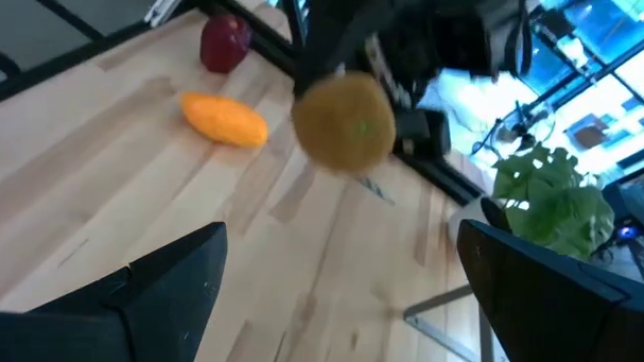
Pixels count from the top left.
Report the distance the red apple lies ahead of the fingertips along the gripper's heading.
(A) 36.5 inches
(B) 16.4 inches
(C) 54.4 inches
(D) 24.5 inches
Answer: (B)
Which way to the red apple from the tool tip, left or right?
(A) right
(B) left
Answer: (B)
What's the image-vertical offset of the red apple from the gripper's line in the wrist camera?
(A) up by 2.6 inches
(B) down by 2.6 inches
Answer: (A)
